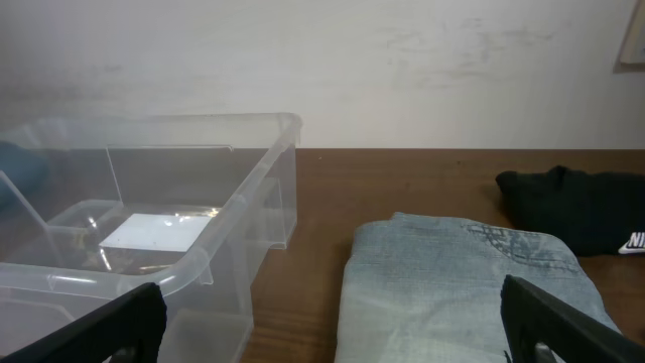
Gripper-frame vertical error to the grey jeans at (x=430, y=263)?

Down 0.106 m.

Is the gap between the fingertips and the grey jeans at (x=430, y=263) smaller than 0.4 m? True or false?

True.

